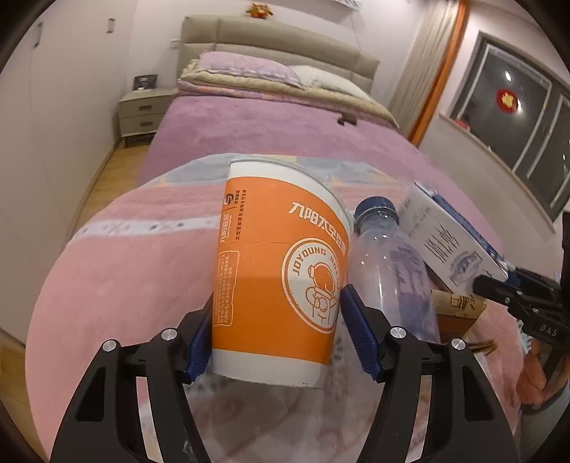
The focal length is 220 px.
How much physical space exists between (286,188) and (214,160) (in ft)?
0.509

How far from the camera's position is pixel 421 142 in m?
1.891

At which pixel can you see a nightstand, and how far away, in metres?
(143,110), 1.227 metres

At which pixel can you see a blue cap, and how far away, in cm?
[376, 208], 17.2 cm

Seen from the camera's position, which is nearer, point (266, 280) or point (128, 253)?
point (266, 280)

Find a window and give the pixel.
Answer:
(517, 107)

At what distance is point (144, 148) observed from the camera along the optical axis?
4.585 ft

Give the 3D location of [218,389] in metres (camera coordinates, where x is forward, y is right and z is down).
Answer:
(0.095, -0.037, 0.084)

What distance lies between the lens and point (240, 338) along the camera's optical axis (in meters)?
0.077

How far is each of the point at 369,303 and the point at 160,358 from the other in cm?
9.9

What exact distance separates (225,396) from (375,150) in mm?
1116

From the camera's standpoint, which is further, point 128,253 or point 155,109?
point 155,109

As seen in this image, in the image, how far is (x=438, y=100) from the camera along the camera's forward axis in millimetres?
1526

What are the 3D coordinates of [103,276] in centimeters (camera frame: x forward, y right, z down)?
(10.9, -12.5, 2.7)

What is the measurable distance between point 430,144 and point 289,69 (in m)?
1.621

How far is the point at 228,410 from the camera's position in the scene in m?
0.087

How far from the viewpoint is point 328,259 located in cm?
10.1

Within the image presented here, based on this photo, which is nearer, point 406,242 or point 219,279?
point 219,279

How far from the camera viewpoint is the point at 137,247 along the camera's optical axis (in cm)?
13.1

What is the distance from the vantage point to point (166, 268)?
0.130m
